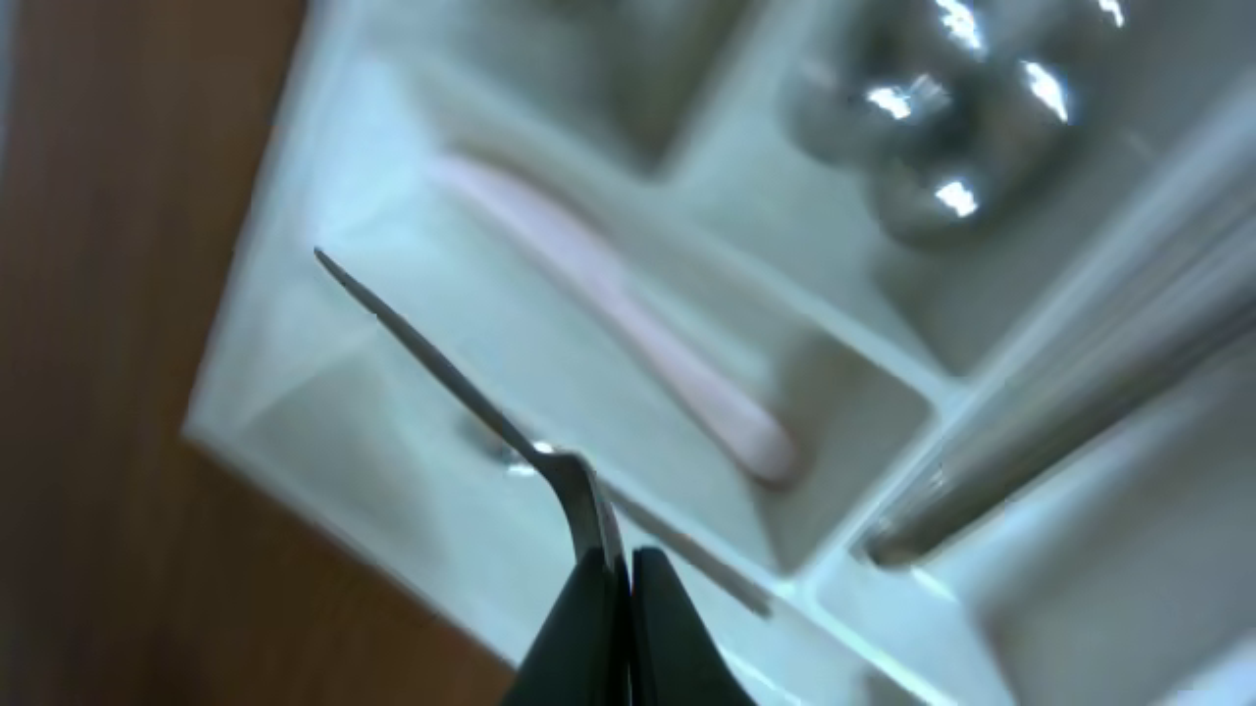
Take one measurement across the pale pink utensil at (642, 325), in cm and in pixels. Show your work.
Actual span ~ 17.3 cm
Edges: (462, 155), (796, 471)
Span in the image = sqrt((796 - 462)**2 + (471 - 155)**2) = 460 px
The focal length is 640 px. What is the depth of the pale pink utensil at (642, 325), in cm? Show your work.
Distance = focal length * actual span / span in the image = 640 * 17.3 / 460 = 24.1 cm
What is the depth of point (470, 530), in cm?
26.8
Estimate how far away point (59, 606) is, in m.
0.40
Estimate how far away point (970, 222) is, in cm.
19.9
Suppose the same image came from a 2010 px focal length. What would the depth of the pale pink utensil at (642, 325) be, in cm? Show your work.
Distance = focal length * actual span / span in the image = 2010 * 17.3 / 460 = 75.6 cm
